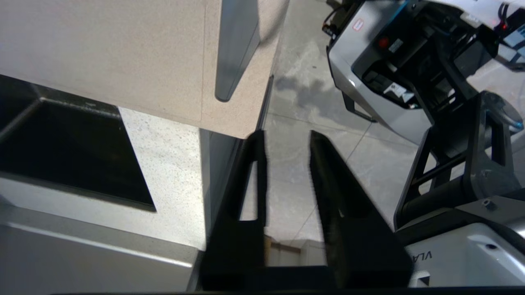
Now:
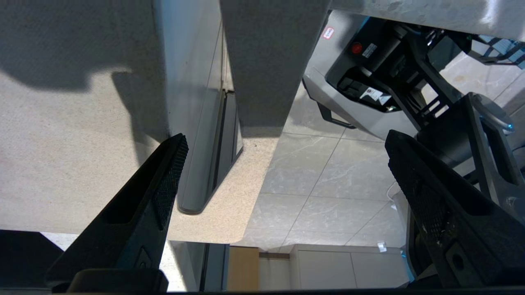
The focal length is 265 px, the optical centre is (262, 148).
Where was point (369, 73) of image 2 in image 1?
[394, 69]
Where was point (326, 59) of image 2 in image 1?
[354, 49]
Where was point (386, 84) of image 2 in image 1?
[410, 80]
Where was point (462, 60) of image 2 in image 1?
[495, 69]
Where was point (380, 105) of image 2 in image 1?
[403, 102]
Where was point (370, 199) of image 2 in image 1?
[387, 204]
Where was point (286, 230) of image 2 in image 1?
[300, 224]
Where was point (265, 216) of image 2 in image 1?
[282, 205]
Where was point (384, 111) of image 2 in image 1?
[406, 108]
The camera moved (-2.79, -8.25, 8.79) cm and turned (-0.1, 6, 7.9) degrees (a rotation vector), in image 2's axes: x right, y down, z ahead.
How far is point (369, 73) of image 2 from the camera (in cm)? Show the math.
In image 1: (394, 69)
Lens distortion: small
Corrected for the turn = (394, 69) rotated by (0.1, -6, -7.9) degrees = (350, 57)
Disparity in x = 350 - 369 = -19 px
Pixels from centre = 350 - 262 = 88 px
Depth = (focal length * move right - pixels from centre * move ahead) / disparity = (265 * (-2.79) - 88 * 8.79) / (-19) = (-739.35 - 773.52) / (-19) = -1512.87 / (-19) = 79.6 cm
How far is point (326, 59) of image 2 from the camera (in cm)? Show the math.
In image 1: (354, 49)
Lens distortion: small
Corrected for the turn = (354, 49) rotated by (0.1, -6, -7.9) degrees = (310, 42)
Disparity in y = 42 - 59 = -17 px
Pixels from centre = 42 - 148 = -106 px
Depth = (focal length * move down - pixels from centre * move ahead) / disparity = (265 * (-8.25) - (-106) * 8.79) / (-17) = (-2186.25 - (-931.74)) / (-17) = -1254.51 / (-17) = 73.8 cm
